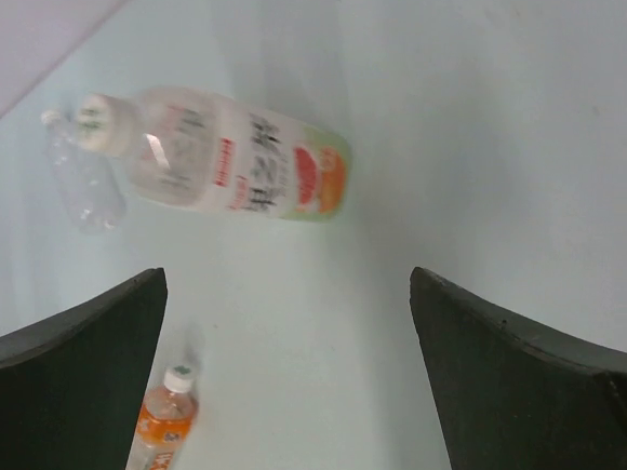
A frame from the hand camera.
Could the fingertips reach the white cap seen at <108, 123> only by traveling more than 60 millimeters in a straight line? Answer: yes
Robot gripper question: is the bottle seen at <200, 150> more than 200 millimeters from the fingertips in a straight line? Answer: no
